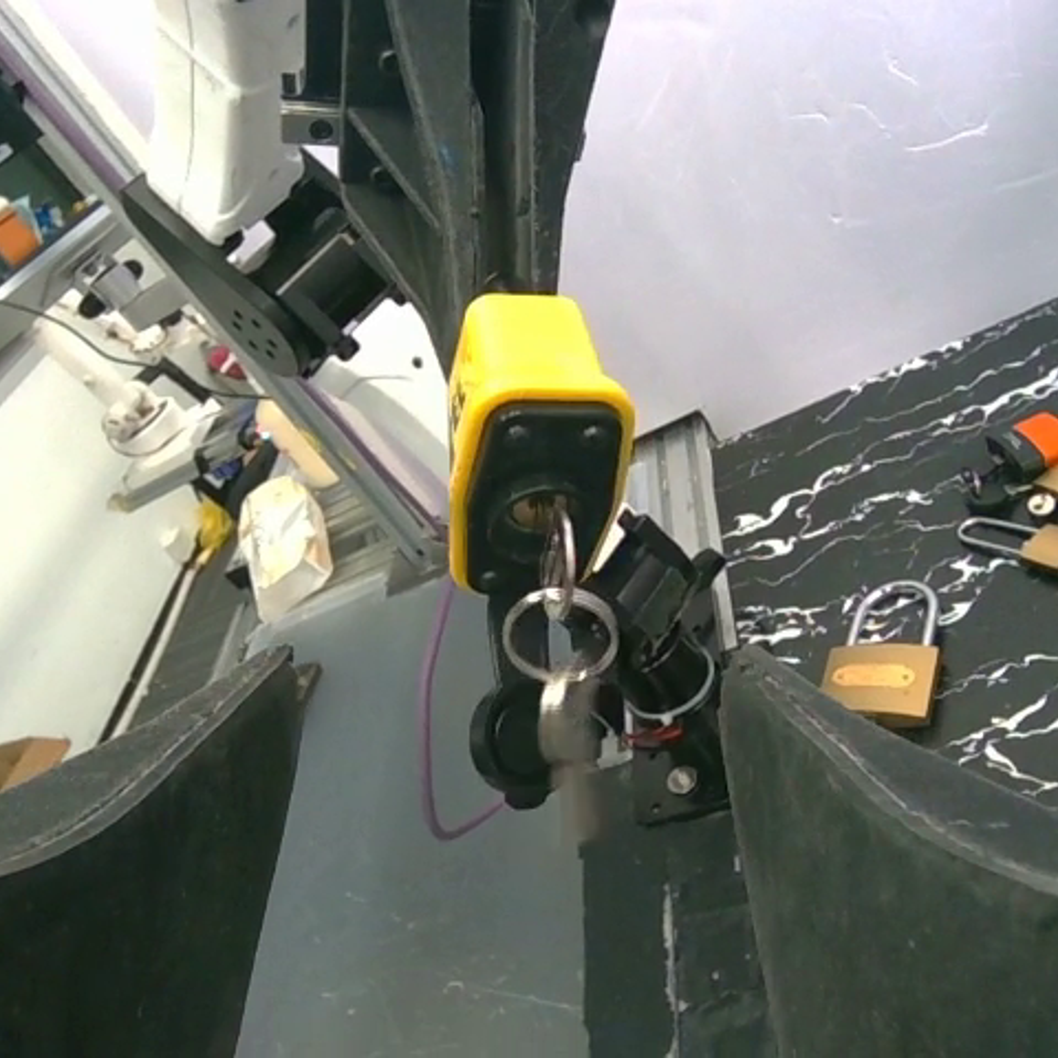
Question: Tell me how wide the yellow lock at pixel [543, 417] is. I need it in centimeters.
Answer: 3.0 centimeters

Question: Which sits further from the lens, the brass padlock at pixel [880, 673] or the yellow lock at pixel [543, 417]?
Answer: The brass padlock

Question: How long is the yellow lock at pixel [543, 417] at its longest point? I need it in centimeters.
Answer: 4.8 centimeters

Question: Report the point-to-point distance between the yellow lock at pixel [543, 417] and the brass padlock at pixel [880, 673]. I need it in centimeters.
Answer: 47.3 centimeters

